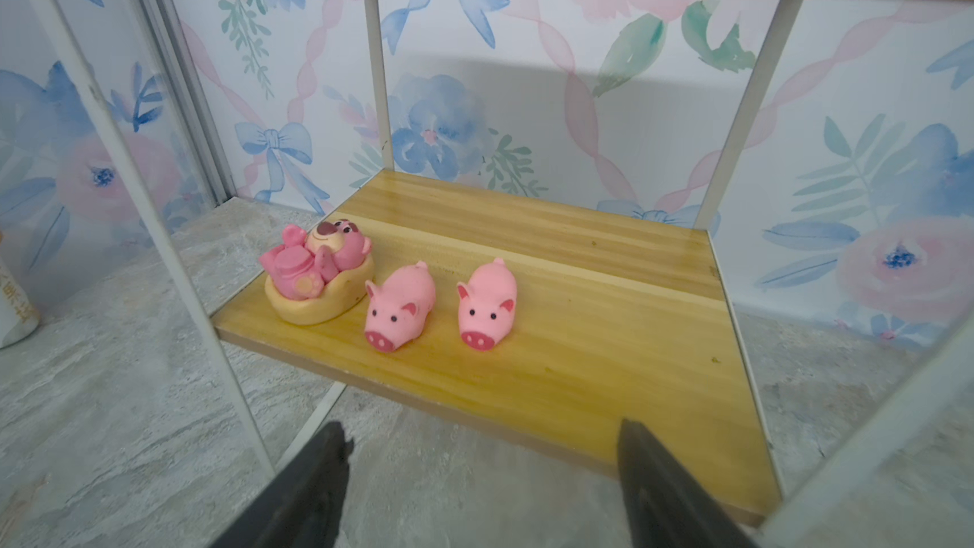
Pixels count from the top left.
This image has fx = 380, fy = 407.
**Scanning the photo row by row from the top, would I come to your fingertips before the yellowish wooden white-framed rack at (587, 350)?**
no

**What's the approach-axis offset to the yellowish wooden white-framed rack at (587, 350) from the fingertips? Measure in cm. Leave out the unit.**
9.7

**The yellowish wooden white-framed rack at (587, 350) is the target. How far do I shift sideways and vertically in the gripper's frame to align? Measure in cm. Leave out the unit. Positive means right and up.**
[5.3, -6.3]

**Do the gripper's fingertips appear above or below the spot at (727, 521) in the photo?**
above

